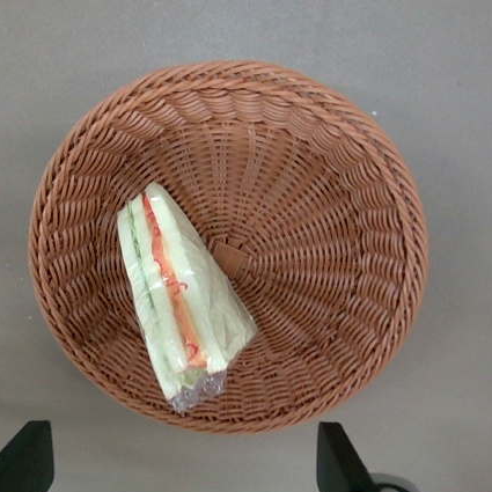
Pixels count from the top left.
axial distance tip to the basket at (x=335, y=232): 20.5 cm
pre-approach TCP alignment for the basket: right: 10.3 cm, up: 6.0 cm
